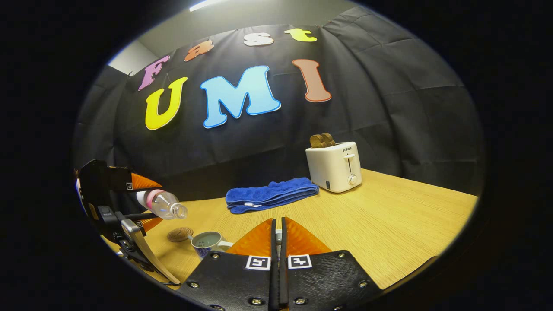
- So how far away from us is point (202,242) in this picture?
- About 6.6 in
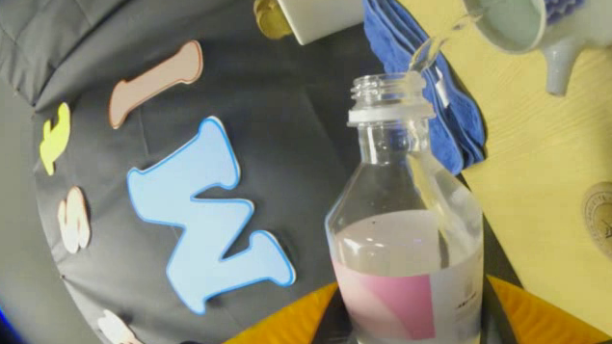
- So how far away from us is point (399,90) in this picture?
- About 3.9 in
